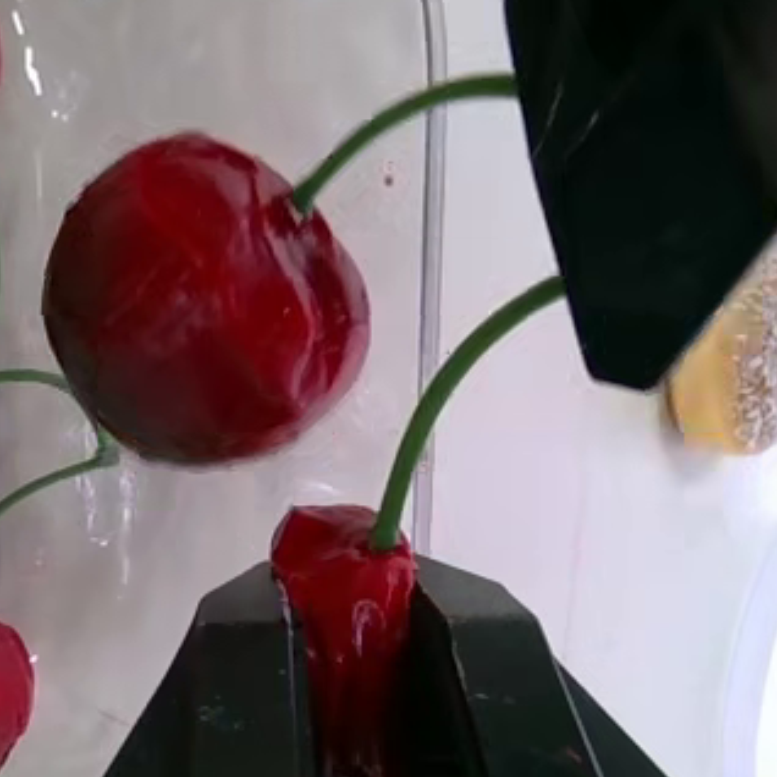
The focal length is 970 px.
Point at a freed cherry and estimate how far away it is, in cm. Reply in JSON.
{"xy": [201, 304], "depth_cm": 8.2}
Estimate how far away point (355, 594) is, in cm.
8.4
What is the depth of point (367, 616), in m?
0.084
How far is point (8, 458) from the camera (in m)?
0.163
